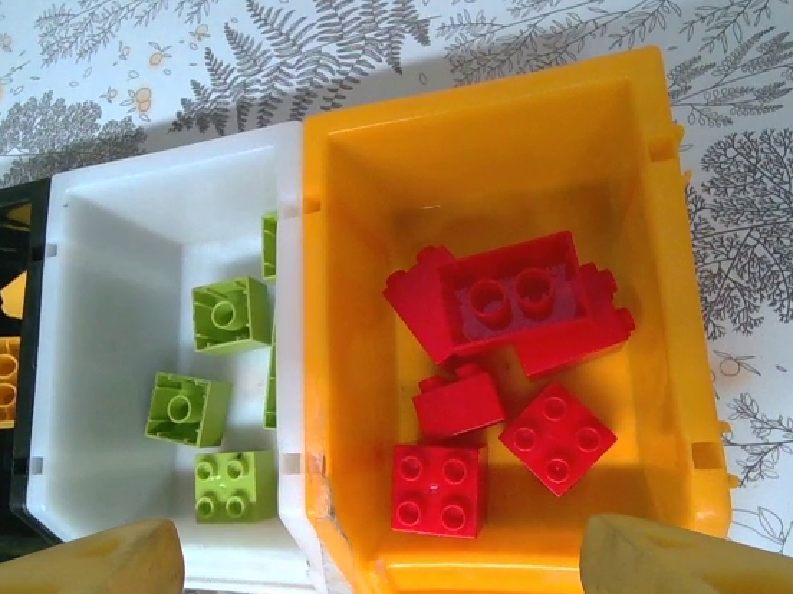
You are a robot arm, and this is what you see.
The red lego at (558, 436) is smaller than the orange bin at (487, 165) in real life: true or false?
True.
To get the white bin at (145, 228) more centred, should the arm rotate the camera a bit left?
Yes.
